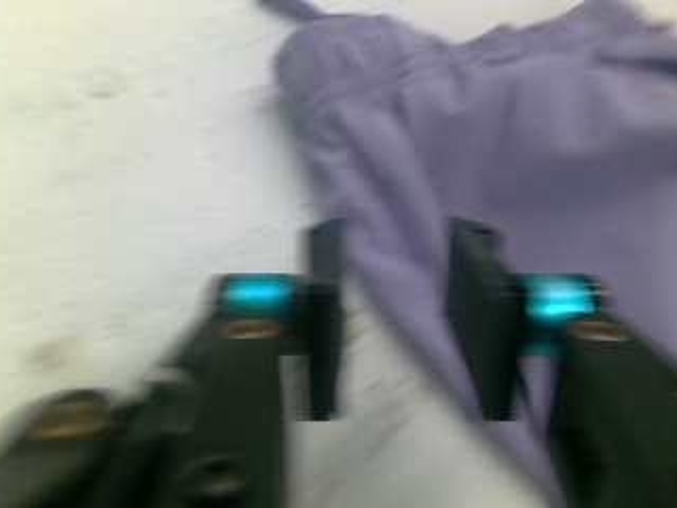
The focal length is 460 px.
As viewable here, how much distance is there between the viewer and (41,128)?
158 mm

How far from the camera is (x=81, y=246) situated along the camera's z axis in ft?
0.448

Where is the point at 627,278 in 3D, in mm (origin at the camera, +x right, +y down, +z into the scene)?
(105, 9, 162)

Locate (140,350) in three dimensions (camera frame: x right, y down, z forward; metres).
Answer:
(-0.052, 0.025, 0.123)

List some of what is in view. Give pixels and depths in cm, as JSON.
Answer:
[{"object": "shorts", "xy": [593, 136], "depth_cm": 17.5}]

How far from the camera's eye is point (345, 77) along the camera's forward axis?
169 millimetres

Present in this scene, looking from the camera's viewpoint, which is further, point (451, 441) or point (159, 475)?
point (451, 441)

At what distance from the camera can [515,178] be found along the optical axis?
174mm

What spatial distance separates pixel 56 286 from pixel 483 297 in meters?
0.114

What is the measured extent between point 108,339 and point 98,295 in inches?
0.56

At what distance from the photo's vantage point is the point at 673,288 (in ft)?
0.525

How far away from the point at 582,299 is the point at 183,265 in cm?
10.8

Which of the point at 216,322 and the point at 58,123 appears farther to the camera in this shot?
the point at 58,123

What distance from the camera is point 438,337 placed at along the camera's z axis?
128mm

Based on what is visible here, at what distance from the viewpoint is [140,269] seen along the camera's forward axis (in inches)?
5.36

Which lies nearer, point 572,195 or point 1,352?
point 1,352

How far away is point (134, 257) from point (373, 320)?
7.3 centimetres

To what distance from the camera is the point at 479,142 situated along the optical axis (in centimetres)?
17.2
